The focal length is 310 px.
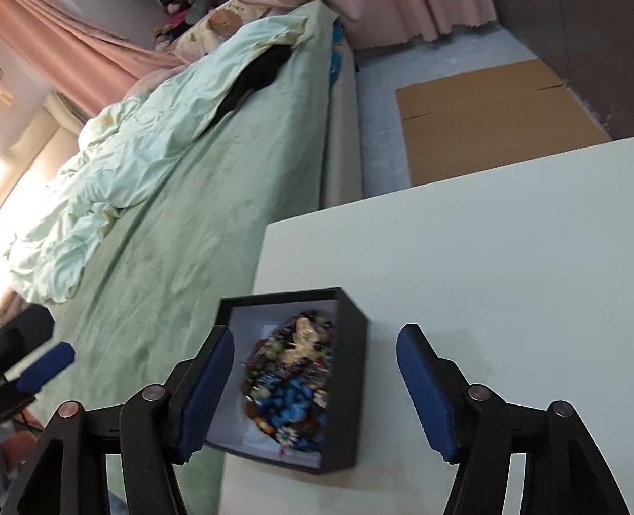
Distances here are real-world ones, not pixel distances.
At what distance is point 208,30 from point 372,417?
186.0 cm

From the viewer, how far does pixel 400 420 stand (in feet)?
0.615

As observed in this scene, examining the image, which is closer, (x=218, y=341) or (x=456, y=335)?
(x=218, y=341)

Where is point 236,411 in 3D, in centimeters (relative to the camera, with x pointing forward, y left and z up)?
(22.8, 6.5, -12.7)

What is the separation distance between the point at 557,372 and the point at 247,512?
0.835ft

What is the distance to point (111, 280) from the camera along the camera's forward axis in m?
0.515

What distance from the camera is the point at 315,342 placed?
0.701 ft

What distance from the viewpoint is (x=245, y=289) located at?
1.097 feet

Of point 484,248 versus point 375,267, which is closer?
point 484,248

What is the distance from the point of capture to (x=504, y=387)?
164 millimetres

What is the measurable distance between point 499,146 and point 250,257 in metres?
0.821

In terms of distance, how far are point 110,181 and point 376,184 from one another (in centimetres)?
76.8

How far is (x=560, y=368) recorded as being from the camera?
0.148 meters

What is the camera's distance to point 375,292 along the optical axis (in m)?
0.250

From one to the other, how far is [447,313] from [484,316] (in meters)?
0.028

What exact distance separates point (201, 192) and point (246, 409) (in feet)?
1.258

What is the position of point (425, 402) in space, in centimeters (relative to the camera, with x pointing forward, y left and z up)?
(8.1, -3.2, -4.3)

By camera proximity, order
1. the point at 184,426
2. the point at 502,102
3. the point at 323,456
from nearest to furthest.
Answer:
1. the point at 184,426
2. the point at 323,456
3. the point at 502,102

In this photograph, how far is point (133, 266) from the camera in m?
0.491

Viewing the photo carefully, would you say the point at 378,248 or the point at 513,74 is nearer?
the point at 378,248

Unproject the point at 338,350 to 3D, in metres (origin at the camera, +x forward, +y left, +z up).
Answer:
(0.182, -0.013, -0.056)

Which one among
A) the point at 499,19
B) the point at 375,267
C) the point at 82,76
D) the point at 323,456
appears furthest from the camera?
the point at 82,76

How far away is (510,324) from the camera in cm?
18.3
